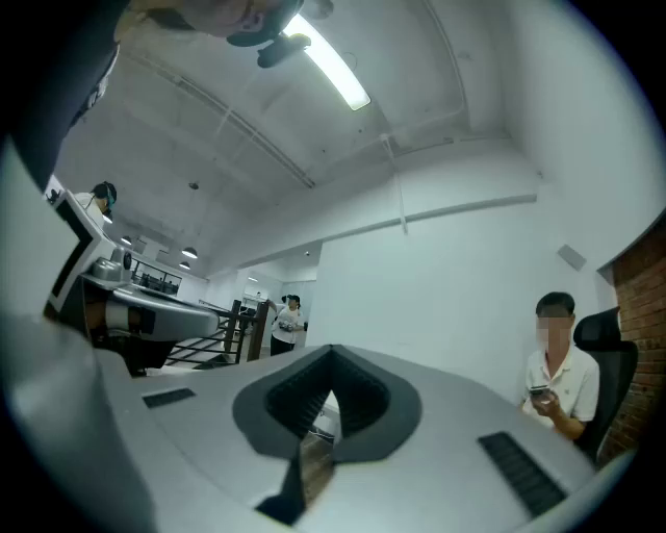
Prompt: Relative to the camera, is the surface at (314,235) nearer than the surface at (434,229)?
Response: Nope.

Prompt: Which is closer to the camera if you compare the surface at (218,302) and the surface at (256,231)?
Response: surface at (256,231)

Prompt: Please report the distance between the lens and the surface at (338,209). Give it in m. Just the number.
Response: 2.05

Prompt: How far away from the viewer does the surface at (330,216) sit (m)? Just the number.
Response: 2.11

